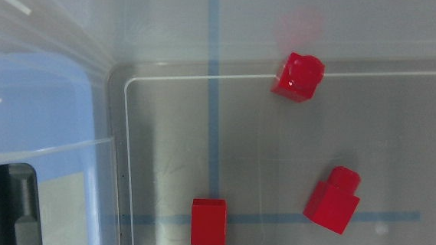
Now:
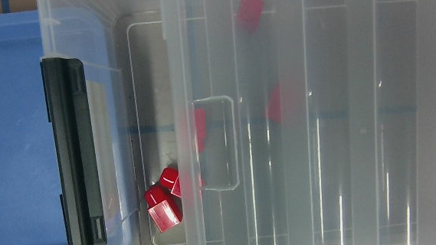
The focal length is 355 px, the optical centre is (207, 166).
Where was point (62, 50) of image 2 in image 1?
[2, 144]
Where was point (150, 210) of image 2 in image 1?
out of view
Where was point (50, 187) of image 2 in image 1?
out of view
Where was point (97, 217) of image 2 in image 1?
out of view
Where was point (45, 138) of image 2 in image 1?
hidden
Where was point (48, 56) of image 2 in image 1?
out of view
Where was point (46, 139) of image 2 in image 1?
hidden
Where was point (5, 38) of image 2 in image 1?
out of view
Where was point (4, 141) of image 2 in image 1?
out of view
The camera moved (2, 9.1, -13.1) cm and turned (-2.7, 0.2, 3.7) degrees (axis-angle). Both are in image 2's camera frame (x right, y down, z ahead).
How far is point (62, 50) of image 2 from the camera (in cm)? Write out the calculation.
Same point in image 1: (2, 144)
Lens distortion: small
With the camera's turn undone = (2, 144) rotated by (2.7, -0.2, -3.7) degrees = (-2, 141)
Disparity in y = 141 - 50 = 91 px
Pixels from centre = 141 - 166 = -25 px
Depth = (focal length * move down - pixels from centre * move ahead) / disparity = (355 * 9.1 - (-25) * (-13.1)) / 91 = (3230.5 - 327.5) / 91 = 2903 / 91 = 31.9 cm
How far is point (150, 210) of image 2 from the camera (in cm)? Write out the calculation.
Same point in image 1: out of view, so can't triangulate
Estimated depth ≈ 47.0 cm
